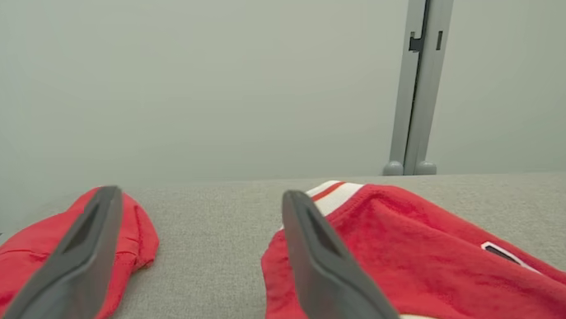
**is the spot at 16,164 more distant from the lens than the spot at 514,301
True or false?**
true

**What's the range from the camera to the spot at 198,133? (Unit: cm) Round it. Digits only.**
85

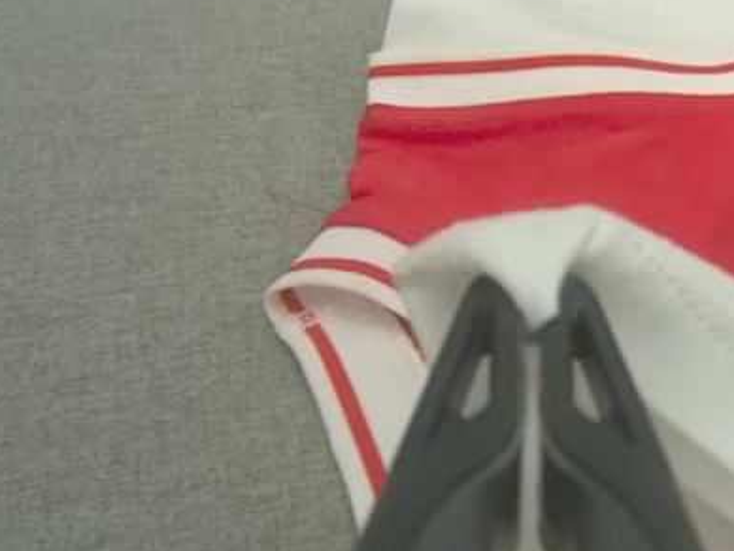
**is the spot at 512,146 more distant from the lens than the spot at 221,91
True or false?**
false

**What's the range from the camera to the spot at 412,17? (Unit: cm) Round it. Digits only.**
25

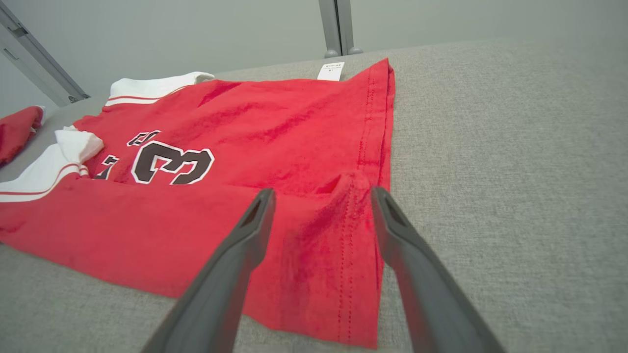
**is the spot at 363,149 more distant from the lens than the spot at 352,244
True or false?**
true

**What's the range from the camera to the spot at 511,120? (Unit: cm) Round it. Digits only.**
19

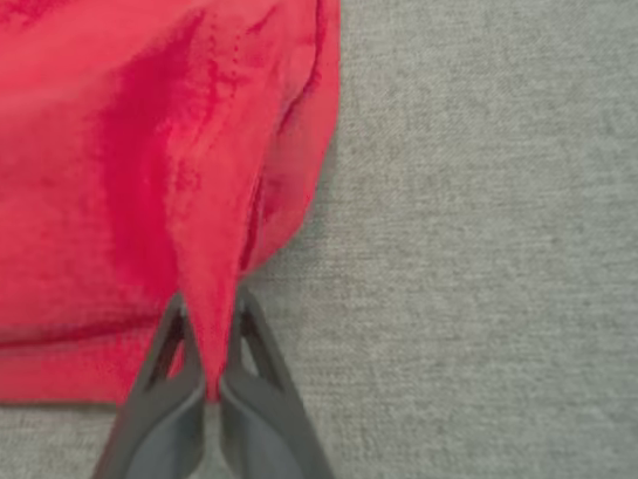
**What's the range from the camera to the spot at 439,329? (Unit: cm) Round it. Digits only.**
13

